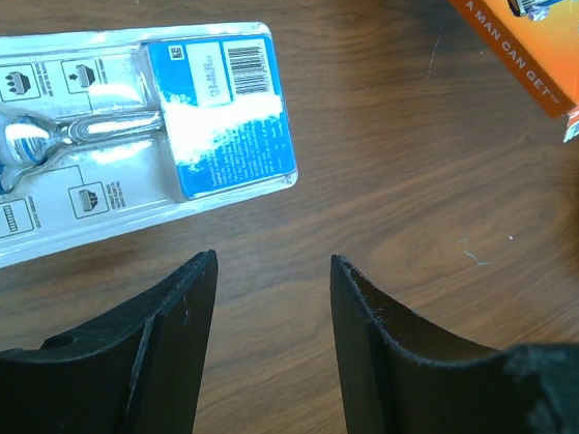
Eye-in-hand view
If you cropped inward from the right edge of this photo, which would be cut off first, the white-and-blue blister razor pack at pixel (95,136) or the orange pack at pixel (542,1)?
the orange pack

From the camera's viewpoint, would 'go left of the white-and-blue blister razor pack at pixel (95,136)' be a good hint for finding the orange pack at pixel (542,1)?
no

